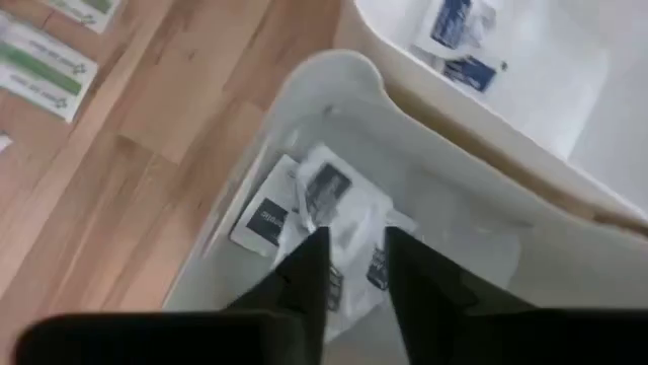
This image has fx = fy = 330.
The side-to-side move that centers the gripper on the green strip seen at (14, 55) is 17 centimetres to the left.
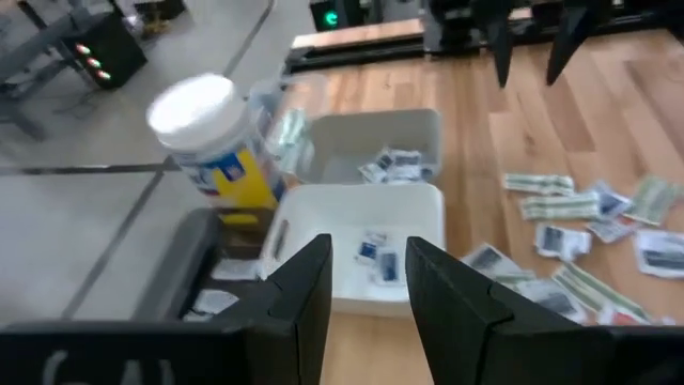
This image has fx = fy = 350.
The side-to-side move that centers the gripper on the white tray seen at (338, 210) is 2 centimetres to the left.
